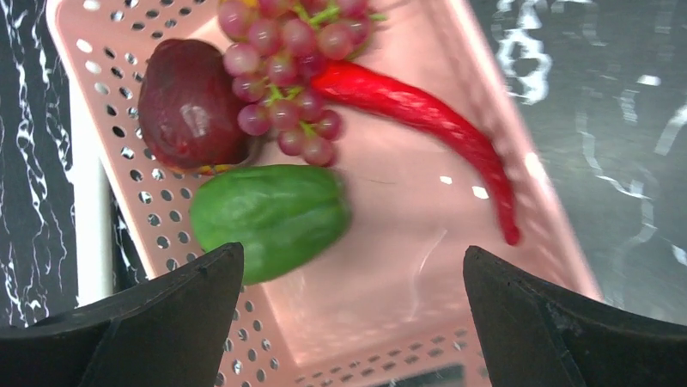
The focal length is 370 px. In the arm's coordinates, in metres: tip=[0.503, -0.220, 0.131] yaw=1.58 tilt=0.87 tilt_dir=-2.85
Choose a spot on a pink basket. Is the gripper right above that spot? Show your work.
Pink basket: pixel (412, 284)
Where the gripper would land: (402, 228)
Gap right in the picture ≈ 0.007 m
Gap up in the picture ≈ -0.037 m
Picture right, in the arm's axes = (cos(yaw), sin(yaw)) = (cos(1.58), sin(1.58)) = (-0.009, 1.000)
Picture up, in the arm's axes = (-sin(yaw), cos(yaw)) = (-1.000, -0.009)
Move = gap right × picture right + gap up × picture up = 0.007 × (-0.009, 1.000) + (-0.037) × (-1.000, -0.009) = (0.037, 0.007) m
Target = tip + move = (0.503, -0.220) + (0.037, 0.007) = (0.540, -0.213) m
Distance to move = √(0.037² + 0.007²) = 0.038 m
Lined up (within 0.02 m)? 0.038 ≥ 0.02, so no
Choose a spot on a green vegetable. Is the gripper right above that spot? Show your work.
Green vegetable: pixel (270, 219)
Where the gripper would land: (402, 228)
Gap right in the picture ≈ -0.060 m
Gap up in the picture ≈ 0.010 m
Picture right, in the arm's axes = (cos(yaw), sin(yaw)) = (cos(1.58), sin(1.58)) = (-0.009, 1.000)
Picture up, in the arm's axes = (-sin(yaw), cos(yaw)) = (-1.000, -0.009)
Move = gap right × picture right + gap up × picture up = -0.060 × (-0.009, 1.000) + 0.010 × (-1.000, -0.009) = (-0.009, -0.060) m
Target = tip + move = (0.503, -0.220) + (-0.009, -0.060) = (0.494, -0.280) m
Distance to move = √((-0.009)² + (-0.060)²) = 0.061 m
Lined up (within 0.02 m)? 0.061 ≥ 0.02, so no
